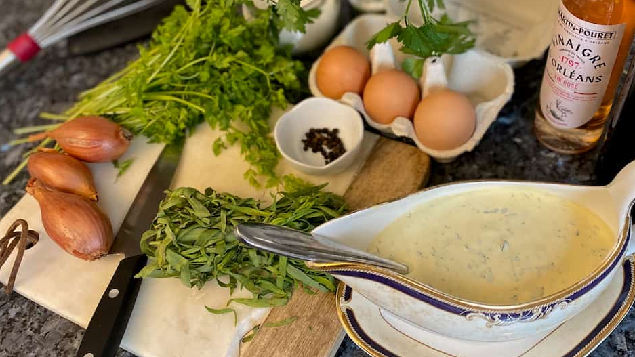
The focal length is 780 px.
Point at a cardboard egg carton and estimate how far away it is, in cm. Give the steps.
Location: (435, 76)
Endpoints: (328, 48), (503, 105)
Span in the image = √((503 − 328)² + (105 − 48)²) = 184 px
Physical span ≈ 13.0 cm
Distance = focal length × physical span ÷ span in the image = 780 × 13.0 ÷ 184 = 55.1 cm
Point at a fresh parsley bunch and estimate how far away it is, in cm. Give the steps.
Location: (202, 76)
Endpoints: (19, 131), (289, 56)
Span in the image = √((289 − 19)² + (131 − 56)²) = 280 px
Physical span ≈ 19.8 cm
Distance = focal length × physical span ÷ span in the image = 780 × 19.8 ÷ 280 = 55.2 cm
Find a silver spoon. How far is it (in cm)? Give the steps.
Location: (308, 245)
Endpoints: (234, 229), (408, 269)
Span in the image = √((408 − 234)² + (269 − 229)²) = 179 px
Physical span ≈ 8.9 cm
Distance = focal length × physical span ÷ span in the image = 780 × 8.9 ÷ 179 = 38.8 cm
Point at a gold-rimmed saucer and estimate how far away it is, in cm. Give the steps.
Location: (480, 356)
Endpoints: (358, 346), (620, 322)
Span in the image = √((620 − 358)² + (346 − 322)²) = 263 px
Physical span ≈ 14.3 cm
Distance = focal length × physical span ÷ span in the image = 780 × 14.3 ÷ 263 = 42.4 cm
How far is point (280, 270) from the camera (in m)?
0.45
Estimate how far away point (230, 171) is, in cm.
53.2
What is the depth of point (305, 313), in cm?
46.2
